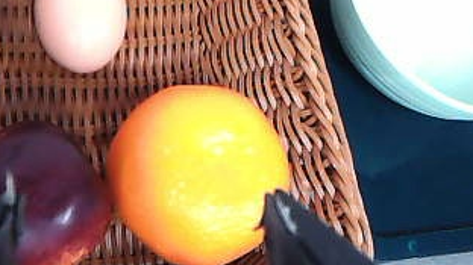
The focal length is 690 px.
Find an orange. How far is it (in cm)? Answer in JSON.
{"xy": [196, 158], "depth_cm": 27.6}
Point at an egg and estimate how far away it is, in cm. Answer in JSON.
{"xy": [81, 3], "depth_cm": 31.1}
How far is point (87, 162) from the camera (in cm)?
26.8
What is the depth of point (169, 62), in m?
0.359
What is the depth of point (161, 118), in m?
0.285
